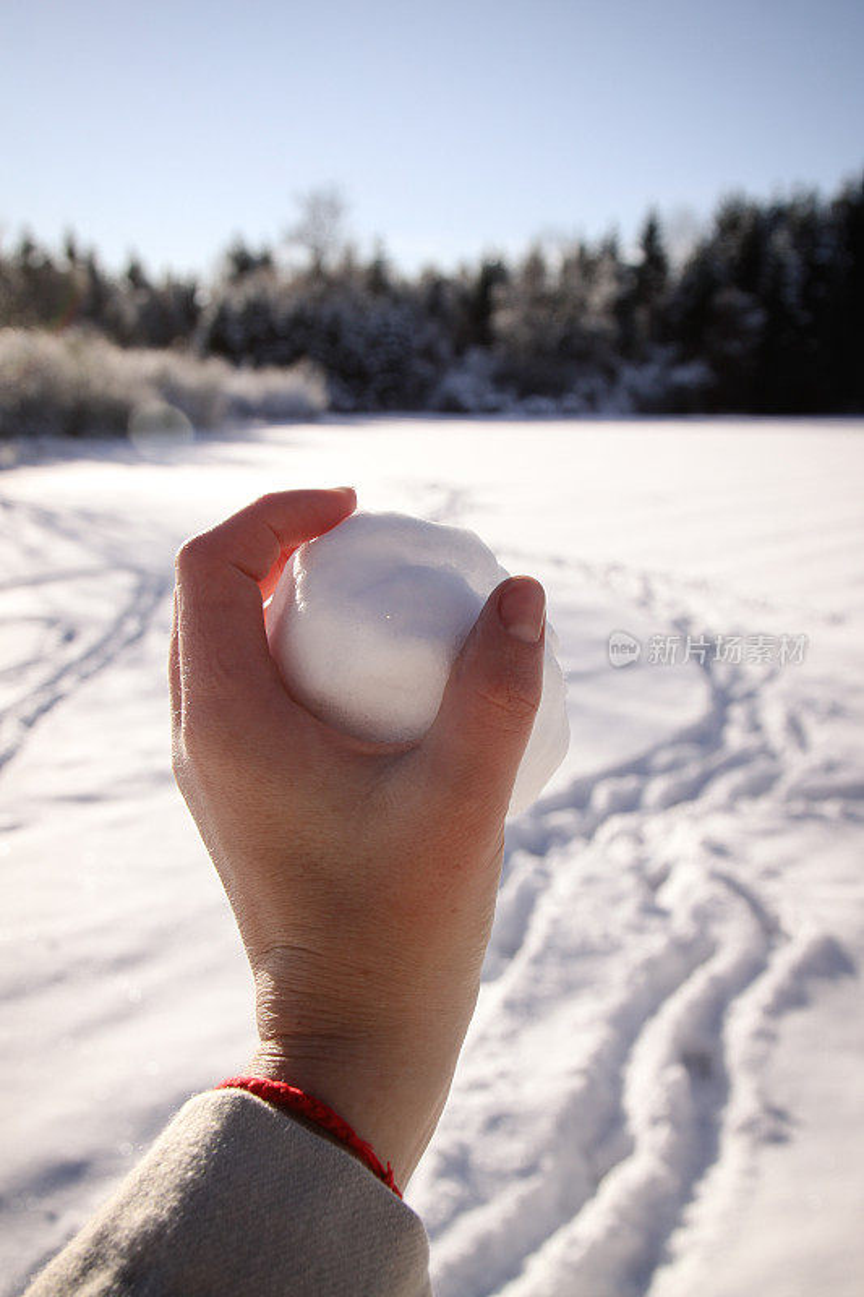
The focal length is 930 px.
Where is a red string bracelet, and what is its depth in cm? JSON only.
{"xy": [315, 1116], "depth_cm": 23.6}
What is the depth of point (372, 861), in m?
0.272
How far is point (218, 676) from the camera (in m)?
0.283
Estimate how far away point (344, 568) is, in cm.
30.9
